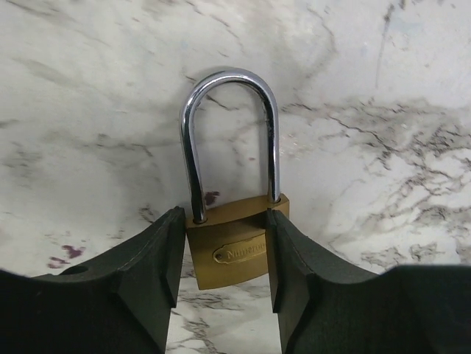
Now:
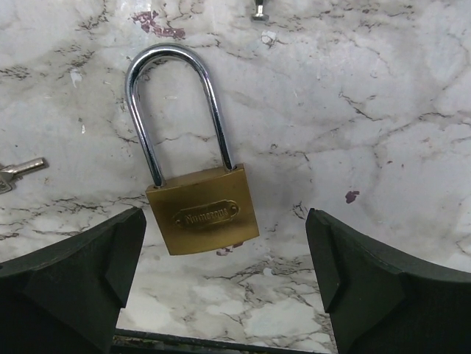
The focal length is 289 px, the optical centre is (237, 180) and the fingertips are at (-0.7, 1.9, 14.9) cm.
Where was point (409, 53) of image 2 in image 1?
[265, 29]
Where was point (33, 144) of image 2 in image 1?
out of view
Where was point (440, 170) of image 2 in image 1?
[309, 170]
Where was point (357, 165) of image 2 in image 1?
[214, 162]
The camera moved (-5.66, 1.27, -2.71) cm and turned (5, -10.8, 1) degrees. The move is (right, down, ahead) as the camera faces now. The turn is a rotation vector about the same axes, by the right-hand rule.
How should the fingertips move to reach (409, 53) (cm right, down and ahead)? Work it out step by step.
Match in image 1: (265, 29)
Lens distortion: small
Without the rotation = (265, 29) rotated by (-5, 10.8, -1) degrees = (317, 54)
Shift in x = 317 - 409 = -92 px
Pixels from centre = 317 - 237 = 80 px
Depth = (focal length · move right - pixels from centre · move ahead) / shift = (289 · (-5.66) - 80 · (-2.71)) / (-92) = (-1635.74 - (-216.8)) / (-92) = -1418.94 / (-92) = 15.4 cm
Right of the camera = (x - centre x) · depth / focal length = (409 - 237) · 15.4 / 289 = 9.2 cm
Down from the camera = (y - centre y) · depth / focal length = (53 - 180) · 15.4 / 289 = -6.8 cm
Offset = (right, down, depth) - fingertips = (9.2, -6.8, 15.4) - (-0.7, 1.9, 14.9) = (9.9, -8.7, 0.5) cm
Between the fingers? no
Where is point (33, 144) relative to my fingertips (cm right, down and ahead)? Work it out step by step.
Match in image 1: out of view, so can't triangulate
Estimated depth ≈ 16.0 cm
Right of the camera ≈ -11.5 cm
Down from the camera ≈ -2.0 cm
Offset = (right, down, depth) - fingertips = (-11.5, -2.0, 16.0) - (-0.7, 1.9, 14.9) = (-10.8, -3.9, 1.1) cm
Between the fingers? no
